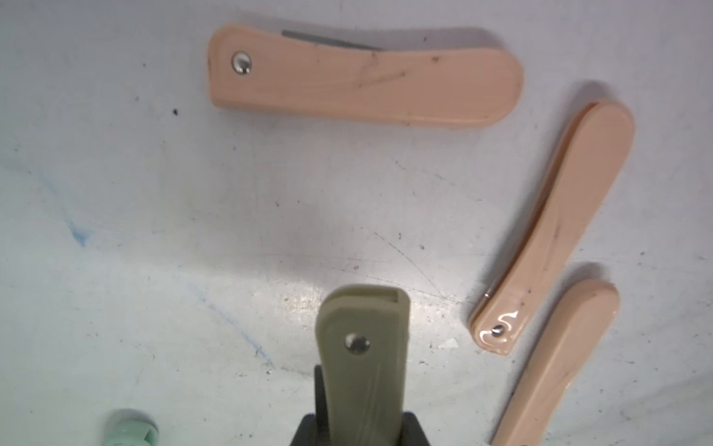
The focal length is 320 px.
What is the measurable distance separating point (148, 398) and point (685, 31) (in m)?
0.247

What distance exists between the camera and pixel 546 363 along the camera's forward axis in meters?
0.145

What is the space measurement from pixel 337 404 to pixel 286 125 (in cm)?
8.3

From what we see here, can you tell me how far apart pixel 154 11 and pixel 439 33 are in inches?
3.48

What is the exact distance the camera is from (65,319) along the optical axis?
120 millimetres

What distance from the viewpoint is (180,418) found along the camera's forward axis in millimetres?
139

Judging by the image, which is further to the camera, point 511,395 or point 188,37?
point 511,395

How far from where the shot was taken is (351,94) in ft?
0.336

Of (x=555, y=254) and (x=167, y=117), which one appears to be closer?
(x=167, y=117)

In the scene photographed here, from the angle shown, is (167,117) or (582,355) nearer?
(167,117)

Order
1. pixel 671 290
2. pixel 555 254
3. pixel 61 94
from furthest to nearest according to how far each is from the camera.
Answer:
pixel 671 290
pixel 555 254
pixel 61 94

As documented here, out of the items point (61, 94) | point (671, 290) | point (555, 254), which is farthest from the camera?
point (671, 290)

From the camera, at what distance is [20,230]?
0.110 metres

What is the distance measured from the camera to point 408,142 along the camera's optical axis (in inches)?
4.65

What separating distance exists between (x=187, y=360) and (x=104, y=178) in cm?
7.5

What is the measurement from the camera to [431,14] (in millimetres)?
108

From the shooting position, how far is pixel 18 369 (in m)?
0.124

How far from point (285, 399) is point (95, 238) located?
9.9cm

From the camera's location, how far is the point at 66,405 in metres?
0.131

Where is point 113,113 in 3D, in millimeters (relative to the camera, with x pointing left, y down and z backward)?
(79, -33, -104)

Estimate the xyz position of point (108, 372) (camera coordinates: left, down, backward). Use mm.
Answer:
(105, 60, -129)

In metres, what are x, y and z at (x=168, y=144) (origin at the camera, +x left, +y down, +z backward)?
(0.064, -0.025, -0.108)

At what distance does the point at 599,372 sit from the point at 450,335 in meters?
0.086
